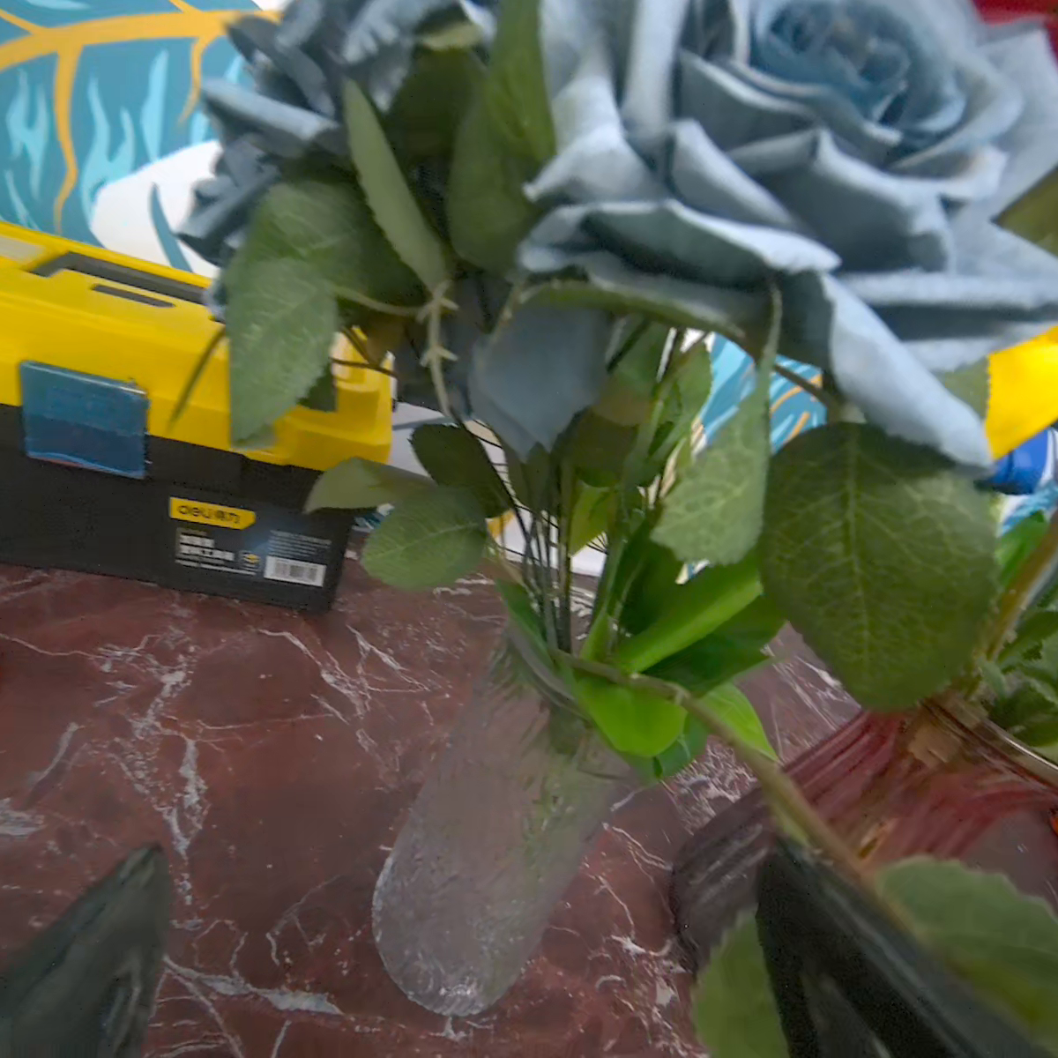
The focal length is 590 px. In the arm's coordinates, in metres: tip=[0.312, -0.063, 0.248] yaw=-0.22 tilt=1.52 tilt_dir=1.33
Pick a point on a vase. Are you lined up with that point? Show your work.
Vase: at (527, 784)
Going straight down, the gripper lands: below the image
Gap right in the image ≈ 0.055 m
Gap up in the image ≈ 0.090 m
Image right, in the arm's axes = (cos(yaw), sin(yaw)) = (cos(-0.22), sin(-0.22)) = (0.976, -0.218)
Image up, in the arm's axes = (-sin(yaw), cos(yaw)) = (0.218, 0.976)
Move = gap right × image right + gap up × image up = 0.055 × (0.976, -0.218) + 0.090 × (0.218, 0.976) = (0.073, 0.076) m
Goal = tip + move = (0.312, -0.063) + (0.073, 0.076) = (0.385, 0.013) m
Distance to move = √(0.073² + 0.076²) = 0.105 m
Lined up (within 0.02 m)? 0.105 ≥ 0.02, so no
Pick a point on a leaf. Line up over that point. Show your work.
Leaf: at (427, 541)
Going straight down, the gripper lands: below the image
Gap right in the image ≈ -0.008 m
Gap up in the image ≈ 0.107 m
Image right, in the arm's axes = (cos(yaw), sin(yaw)) = (cos(-0.22), sin(-0.22)) = (0.976, -0.218)
Image up, in the arm's axes = (-sin(yaw), cos(yaw)) = (0.218, 0.976)
Move = gap right × image right + gap up × image up = -0.008 × (0.976, -0.218) + 0.107 × (0.218, 0.976) = (0.016, 0.106) m
Goal = tip + move = (0.312, -0.063) + (0.016, 0.106) = (0.328, 0.043) m
Distance to move = √(0.016² + 0.106²) = 0.107 m
Lined up already (within 0.02 m)? 0.107 ≥ 0.02, so no
